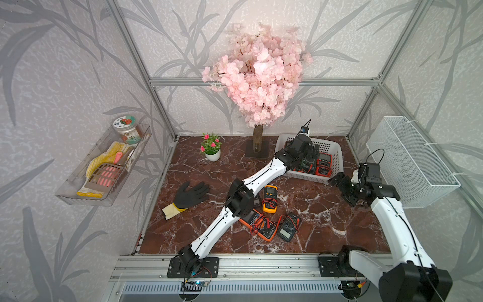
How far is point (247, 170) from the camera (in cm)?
106.5
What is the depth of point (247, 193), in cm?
62.8
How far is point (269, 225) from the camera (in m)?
0.821
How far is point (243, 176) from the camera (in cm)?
103.2
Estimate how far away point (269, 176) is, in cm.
68.7
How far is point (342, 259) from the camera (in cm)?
67.5
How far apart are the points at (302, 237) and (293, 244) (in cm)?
5.2
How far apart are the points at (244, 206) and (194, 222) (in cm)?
37.3
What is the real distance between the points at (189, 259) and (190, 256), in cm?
1.2
